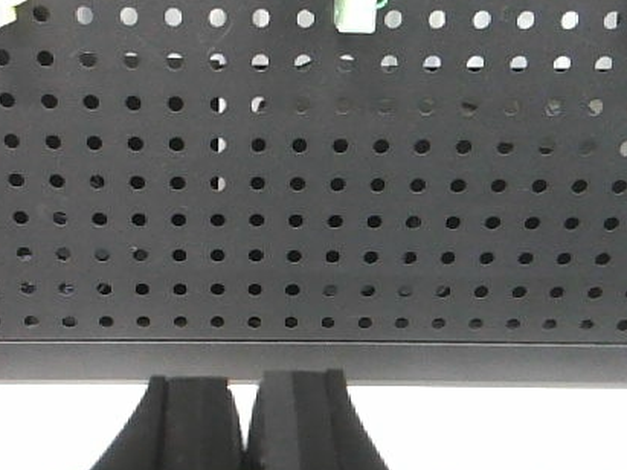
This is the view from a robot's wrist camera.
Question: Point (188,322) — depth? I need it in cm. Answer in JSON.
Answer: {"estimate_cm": 32.2}

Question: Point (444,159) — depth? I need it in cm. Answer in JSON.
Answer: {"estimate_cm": 30.2}

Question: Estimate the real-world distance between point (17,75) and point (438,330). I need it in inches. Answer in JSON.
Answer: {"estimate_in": 7.9}

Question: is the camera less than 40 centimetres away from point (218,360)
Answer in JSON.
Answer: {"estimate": true}

